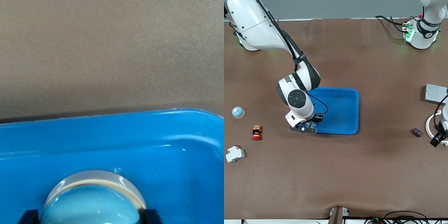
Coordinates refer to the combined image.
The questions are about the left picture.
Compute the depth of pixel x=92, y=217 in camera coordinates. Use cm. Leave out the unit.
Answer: 12.8
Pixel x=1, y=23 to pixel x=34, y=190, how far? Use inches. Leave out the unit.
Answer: 3.7
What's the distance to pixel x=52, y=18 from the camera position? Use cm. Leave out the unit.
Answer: 14.5
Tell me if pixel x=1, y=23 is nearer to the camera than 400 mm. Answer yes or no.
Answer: Yes
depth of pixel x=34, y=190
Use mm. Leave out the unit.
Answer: 158
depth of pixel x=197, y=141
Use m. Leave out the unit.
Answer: 0.128
